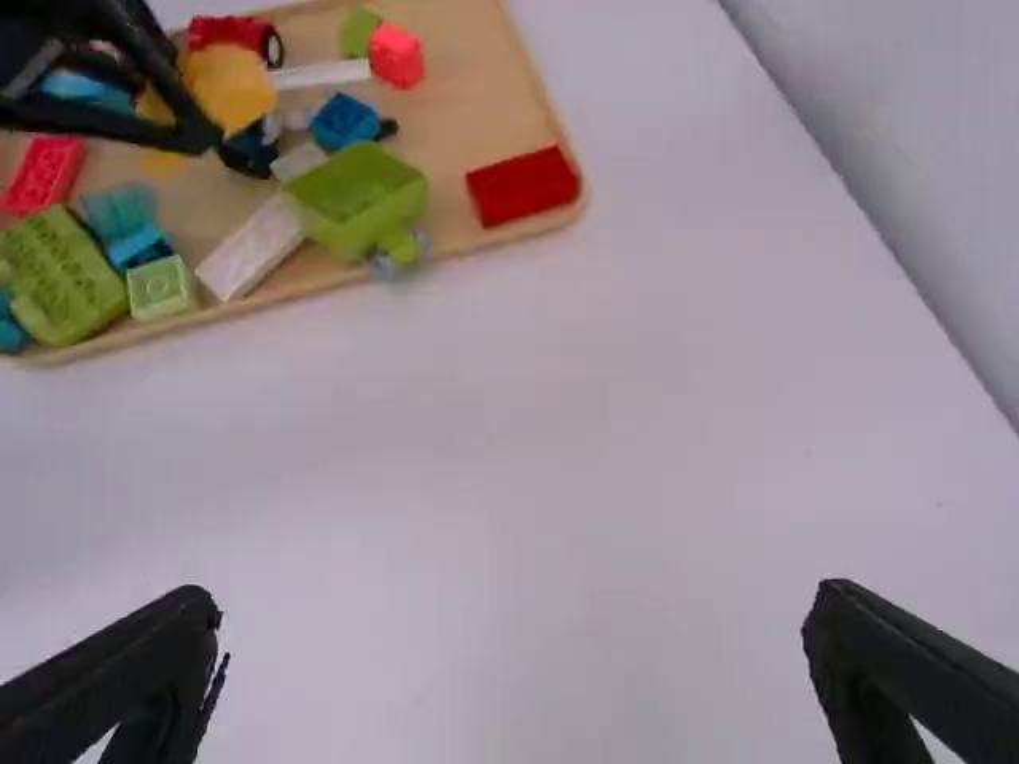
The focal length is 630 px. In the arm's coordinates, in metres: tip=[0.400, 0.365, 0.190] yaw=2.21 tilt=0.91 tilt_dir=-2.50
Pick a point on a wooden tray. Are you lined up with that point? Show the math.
Wooden tray: at (480, 110)
Spot straight below the gripper: (524, 673)
Offset right in the picture ≈ -0.024 m
Offset up in the picture ≈ 0.364 m
Picture right, in the arm's axes = (cos(yaw), sin(yaw)) = (cos(2.21), sin(2.21)) = (-0.597, 0.803)
Picture up, in the arm's axes = (-sin(yaw), cos(yaw)) = (-0.803, -0.597)
Move = offset right × picture right + offset up × picture up = -0.024 × (-0.597, 0.803) + 0.364 × (-0.803, -0.597) = (-0.278, -0.237) m
New position = tip + move = (0.400, 0.365) + (-0.278, -0.237) = (0.122, 0.128) m
Length of the move = √((-0.278)² + (-0.237)²) = 0.365 m
Lined up (within 0.02 m)? 0.365 ≥ 0.02, so no
